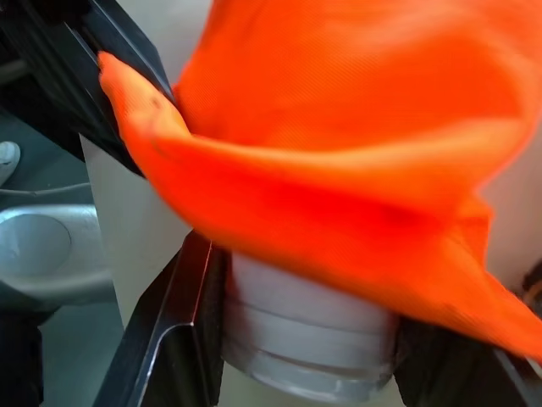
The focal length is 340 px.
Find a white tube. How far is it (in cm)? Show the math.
Position in the image: (309, 335)
Edges: (224, 309), (391, 371)
Size in pixels = sqrt((391 - 224)**2 + (371 - 309)**2) = 178 px
Actual size ~ 3.7 cm
Depth = focal length * actual size / size in pixels = 340 * 3.7 / 178 = 7.1 cm
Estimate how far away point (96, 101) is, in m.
0.086
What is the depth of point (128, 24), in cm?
10.1
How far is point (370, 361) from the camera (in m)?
0.066
